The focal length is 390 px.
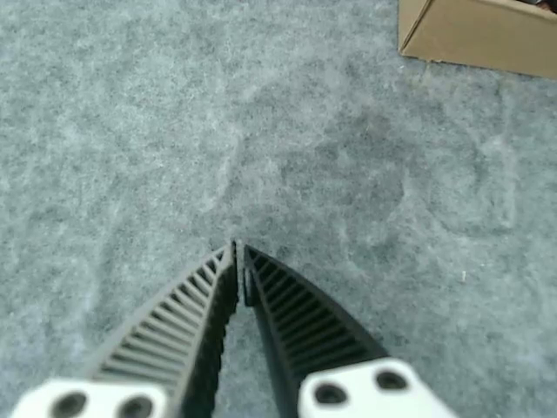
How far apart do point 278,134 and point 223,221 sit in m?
0.042

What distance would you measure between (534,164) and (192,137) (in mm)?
137

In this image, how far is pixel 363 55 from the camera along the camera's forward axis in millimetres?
172

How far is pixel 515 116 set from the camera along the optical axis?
16.4cm

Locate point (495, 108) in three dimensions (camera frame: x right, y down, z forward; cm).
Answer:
(9.1, -4.3, 16.5)

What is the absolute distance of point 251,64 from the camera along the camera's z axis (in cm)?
16.7

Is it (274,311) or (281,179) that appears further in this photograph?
(281,179)

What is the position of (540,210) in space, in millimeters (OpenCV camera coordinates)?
(102, -1, 154)

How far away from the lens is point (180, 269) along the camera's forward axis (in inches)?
5.56

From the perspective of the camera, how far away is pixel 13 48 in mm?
160

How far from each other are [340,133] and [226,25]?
2.76 inches

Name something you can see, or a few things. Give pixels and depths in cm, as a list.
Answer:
- cardboard box [475, 35]: 15.9 cm

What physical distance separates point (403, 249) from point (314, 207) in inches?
1.45

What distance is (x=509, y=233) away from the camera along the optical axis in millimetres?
151

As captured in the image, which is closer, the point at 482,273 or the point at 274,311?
the point at 274,311

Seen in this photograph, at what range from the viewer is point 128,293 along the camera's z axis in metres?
0.139

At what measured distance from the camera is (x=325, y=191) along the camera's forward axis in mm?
152
